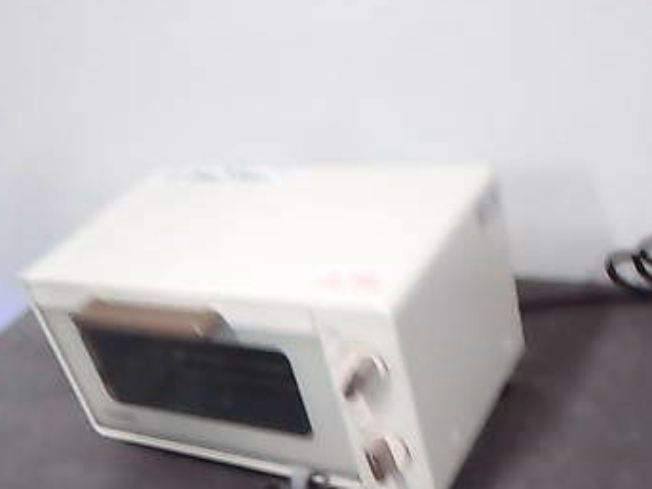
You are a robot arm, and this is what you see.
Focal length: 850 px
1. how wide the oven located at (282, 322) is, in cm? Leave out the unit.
26.7
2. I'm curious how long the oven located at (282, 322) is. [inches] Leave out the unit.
16.5
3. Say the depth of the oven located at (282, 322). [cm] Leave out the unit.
59.5
